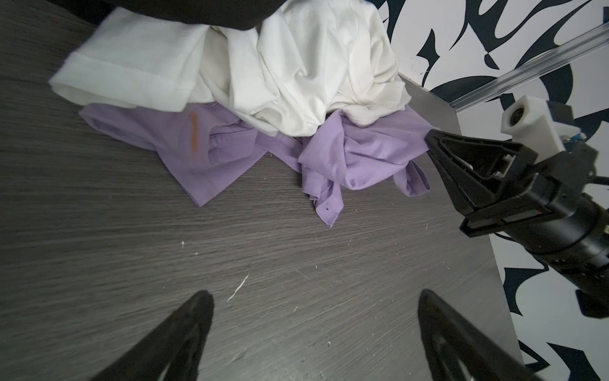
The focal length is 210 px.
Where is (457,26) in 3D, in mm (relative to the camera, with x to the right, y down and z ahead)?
(291, -292, 425)

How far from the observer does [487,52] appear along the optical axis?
1.661 feet

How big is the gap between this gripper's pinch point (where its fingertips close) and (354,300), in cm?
18.2

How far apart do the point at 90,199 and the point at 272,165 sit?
0.138 metres

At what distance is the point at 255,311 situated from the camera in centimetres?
18.2

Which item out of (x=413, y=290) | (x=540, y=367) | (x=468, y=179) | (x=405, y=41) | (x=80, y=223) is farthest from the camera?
(x=540, y=367)

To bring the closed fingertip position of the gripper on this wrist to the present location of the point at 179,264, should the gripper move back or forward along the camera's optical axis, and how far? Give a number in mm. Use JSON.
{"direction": "forward", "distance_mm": 65}

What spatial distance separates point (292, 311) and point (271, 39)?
22.1cm

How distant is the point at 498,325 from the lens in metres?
0.473

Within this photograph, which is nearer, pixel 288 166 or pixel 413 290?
pixel 288 166

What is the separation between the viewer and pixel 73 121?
0.143 m

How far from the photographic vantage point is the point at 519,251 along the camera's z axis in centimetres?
57.6

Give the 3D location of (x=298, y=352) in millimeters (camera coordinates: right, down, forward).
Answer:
(-13, 148, 197)

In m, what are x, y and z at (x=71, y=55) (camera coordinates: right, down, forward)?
(-0.144, -0.070, 0.127)

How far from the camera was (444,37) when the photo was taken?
1.463 ft

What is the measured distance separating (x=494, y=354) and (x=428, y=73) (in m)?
0.617

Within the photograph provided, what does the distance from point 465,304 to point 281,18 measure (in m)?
0.524

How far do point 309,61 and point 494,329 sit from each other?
0.621m

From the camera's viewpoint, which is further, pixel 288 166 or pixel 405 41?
pixel 405 41

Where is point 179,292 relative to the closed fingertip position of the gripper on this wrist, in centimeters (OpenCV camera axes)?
(-9.7, 2.5, 6.1)

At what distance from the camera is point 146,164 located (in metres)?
0.161

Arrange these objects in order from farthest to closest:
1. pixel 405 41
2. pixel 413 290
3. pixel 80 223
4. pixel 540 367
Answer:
pixel 540 367 > pixel 405 41 > pixel 413 290 > pixel 80 223

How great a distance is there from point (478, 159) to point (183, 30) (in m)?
0.272

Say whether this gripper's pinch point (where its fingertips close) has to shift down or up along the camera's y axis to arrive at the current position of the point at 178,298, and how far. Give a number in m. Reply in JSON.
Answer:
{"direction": "down", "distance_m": 0.028}

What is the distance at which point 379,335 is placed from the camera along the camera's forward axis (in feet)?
0.856

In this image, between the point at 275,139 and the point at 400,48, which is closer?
the point at 275,139

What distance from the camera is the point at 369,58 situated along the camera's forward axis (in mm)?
238
